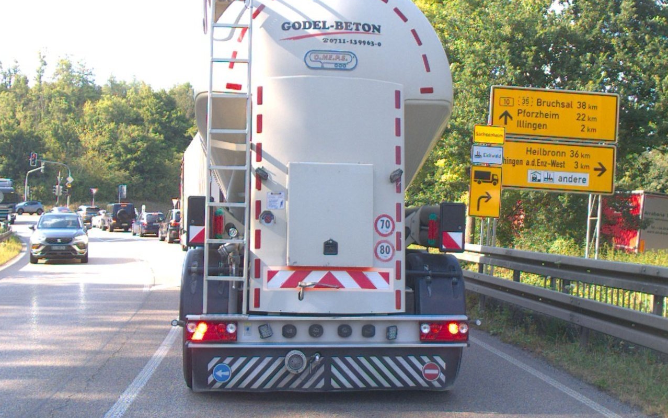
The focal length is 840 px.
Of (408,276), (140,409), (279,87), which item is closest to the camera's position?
(140,409)

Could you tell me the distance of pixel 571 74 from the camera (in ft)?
77.7

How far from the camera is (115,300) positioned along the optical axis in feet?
52.8

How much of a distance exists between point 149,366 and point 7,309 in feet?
21.2

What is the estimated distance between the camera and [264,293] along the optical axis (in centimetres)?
718

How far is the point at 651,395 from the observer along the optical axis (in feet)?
24.5

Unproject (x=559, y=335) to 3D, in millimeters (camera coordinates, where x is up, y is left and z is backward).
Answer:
(-1554, -2899, -10854)

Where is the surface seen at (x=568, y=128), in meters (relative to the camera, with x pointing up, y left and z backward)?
(1.62, -4.94, -17.84)

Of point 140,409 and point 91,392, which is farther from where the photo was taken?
point 91,392

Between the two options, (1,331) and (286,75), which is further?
(1,331)

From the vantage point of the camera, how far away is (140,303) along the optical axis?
15287 mm

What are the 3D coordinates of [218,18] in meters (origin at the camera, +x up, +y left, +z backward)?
(1.84, 1.17, -8.57)

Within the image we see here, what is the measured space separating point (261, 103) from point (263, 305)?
5.54 feet

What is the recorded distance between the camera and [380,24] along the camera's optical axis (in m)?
7.49

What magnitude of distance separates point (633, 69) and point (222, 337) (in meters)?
20.1

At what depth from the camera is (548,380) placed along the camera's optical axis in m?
8.45

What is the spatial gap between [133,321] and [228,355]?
5.91 m

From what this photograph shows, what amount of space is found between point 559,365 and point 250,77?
4595mm

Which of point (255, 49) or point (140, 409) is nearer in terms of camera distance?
point (140, 409)

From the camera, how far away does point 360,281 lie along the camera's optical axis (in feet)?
23.4

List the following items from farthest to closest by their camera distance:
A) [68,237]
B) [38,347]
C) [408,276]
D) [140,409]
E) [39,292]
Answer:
[68,237], [39,292], [38,347], [408,276], [140,409]

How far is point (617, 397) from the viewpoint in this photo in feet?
25.0

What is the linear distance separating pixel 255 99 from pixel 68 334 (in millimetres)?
5310
